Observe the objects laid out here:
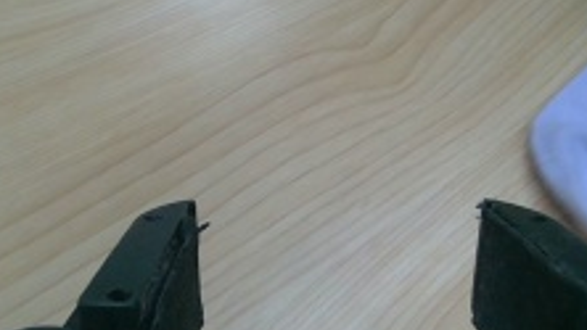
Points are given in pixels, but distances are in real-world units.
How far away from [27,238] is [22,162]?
34mm

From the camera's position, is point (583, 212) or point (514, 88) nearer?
point (583, 212)

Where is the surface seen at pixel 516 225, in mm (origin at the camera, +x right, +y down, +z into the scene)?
(36, 10, 92)

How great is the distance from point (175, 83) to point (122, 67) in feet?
0.080

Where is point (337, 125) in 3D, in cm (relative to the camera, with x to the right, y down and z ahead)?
(1.7, -1.5, 22.9)

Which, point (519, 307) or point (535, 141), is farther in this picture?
point (535, 141)

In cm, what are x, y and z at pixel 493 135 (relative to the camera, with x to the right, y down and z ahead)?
(7.8, -1.1, 22.9)

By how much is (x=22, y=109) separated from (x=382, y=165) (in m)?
0.143

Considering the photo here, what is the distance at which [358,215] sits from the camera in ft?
0.673

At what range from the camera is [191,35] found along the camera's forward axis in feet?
0.837

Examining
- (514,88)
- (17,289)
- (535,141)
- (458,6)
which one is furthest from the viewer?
(458,6)

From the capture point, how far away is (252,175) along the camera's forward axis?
0.213m

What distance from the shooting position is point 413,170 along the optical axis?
218mm

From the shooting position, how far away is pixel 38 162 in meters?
0.212

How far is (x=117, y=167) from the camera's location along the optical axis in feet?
0.695

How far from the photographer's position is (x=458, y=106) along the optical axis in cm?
23.8

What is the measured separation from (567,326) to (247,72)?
7.38 inches

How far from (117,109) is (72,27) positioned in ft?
0.176

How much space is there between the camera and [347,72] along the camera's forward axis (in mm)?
246

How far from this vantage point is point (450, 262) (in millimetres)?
196

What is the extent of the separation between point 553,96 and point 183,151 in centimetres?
15.4

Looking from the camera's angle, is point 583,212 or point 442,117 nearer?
point 583,212

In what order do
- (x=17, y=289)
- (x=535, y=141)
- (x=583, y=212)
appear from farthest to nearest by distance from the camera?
(x=535, y=141) → (x=583, y=212) → (x=17, y=289)
